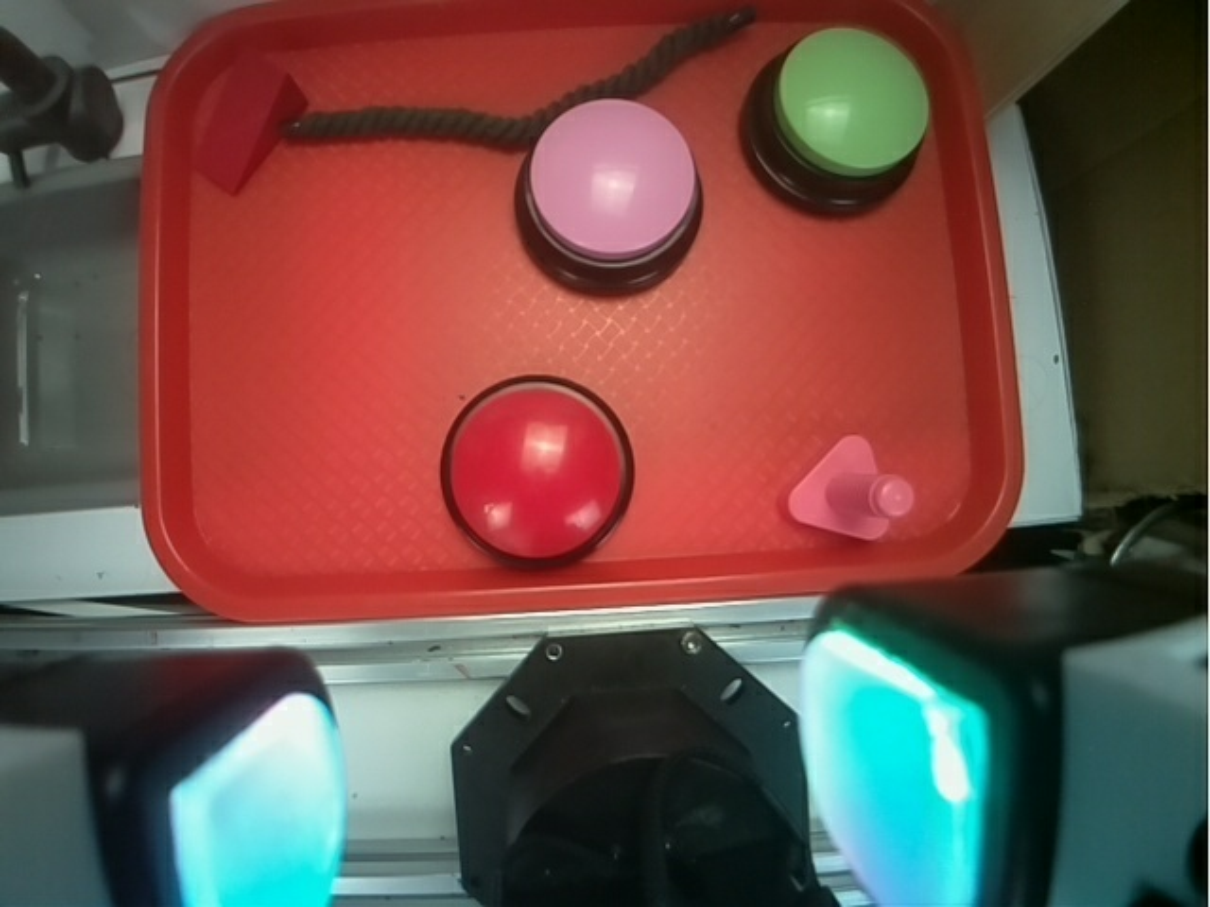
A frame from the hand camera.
(1) What's the minimum gripper opening that fits around the red button at (537, 469)?
Solution: 3.1 inches
(2) What's the minimum gripper opening that fits around the pink-domed button at (609, 188)?
Solution: 2.9 inches
(3) How far are the flat red block at (242, 127) and the green-domed button at (844, 108) from each other?
Solution: 11.1 inches
(4) Give the 3D distance separating the pink-domed button at (609, 188) and the pink screw toy at (855, 494).
Solution: 6.6 inches
(5) depth from camera for the pink-domed button at (609, 188)
Solution: 10.1 inches
